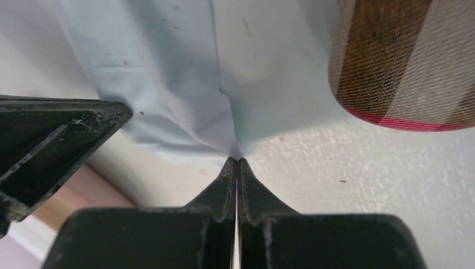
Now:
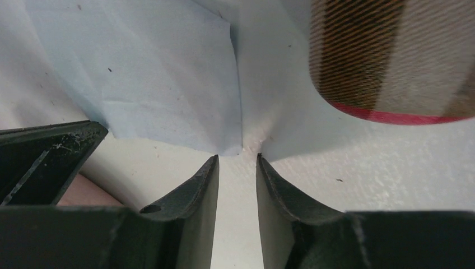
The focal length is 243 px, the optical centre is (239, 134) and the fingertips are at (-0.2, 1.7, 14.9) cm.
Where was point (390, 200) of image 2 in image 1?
[388, 202]
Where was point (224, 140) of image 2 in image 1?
[236, 138]
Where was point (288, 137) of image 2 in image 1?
[298, 138]
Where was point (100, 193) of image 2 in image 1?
[104, 184]
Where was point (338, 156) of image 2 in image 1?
[343, 158]
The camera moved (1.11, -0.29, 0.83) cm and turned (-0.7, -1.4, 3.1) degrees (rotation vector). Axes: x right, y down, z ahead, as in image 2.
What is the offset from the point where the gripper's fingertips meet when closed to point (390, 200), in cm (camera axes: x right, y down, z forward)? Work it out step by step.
In image 1: (388, 202)
Lens distortion: small
With the camera's turn undone = (388, 202) rotated by (0.7, 1.4, -3.1) degrees = (399, 191)
Parallax in x = 399 - 390 = 9 px, too small to triangulate
Estimated depth ≈ 13.6 cm
Right of the camera = (x - centre x) · depth / focal length = (390 - 239) · 13.6 / 243 = 8.5 cm
Down from the camera = (y - centre y) · depth / focal length = (200 - 134) · 13.6 / 243 = 3.7 cm
Offset = (right, down, depth) - fingertips = (8.5, 3.7, 13.6) - (-0.2, 1.7, 14.9) = (8.7, 2.0, -1.3) cm
Between the fingers? no
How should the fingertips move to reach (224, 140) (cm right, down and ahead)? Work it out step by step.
In image 1: (236, 138)
Lens distortion: small
With the camera's turn undone = (236, 138) rotated by (0.7, 1.4, -3.1) degrees = (242, 135)
Parallax in x = 242 - 224 = 18 px
Pixels from centre = 242 - 239 = 3 px
Depth = (focal length · move right - pixels from centre · move ahead) / parallax = (243 · 1.11 - 3 · 0.83) / 18 = (269.73 - 2.49) / 18 = 267.24 / 18 = 14.8 cm
Right of the camera = (x - centre x) · depth / focal length = (224 - 239) · 14.8 / 243 = -0.9 cm
Down from the camera = (y - centre y) · depth / focal length = (140 - 134) · 14.8 / 243 = 0.4 cm
Offset = (right, down, depth) - fingertips = (-0.9, 0.4, 14.8) - (-0.2, 1.7, 14.9) = (-0.7, -1.3, -0.1) cm
Between the fingers? maybe
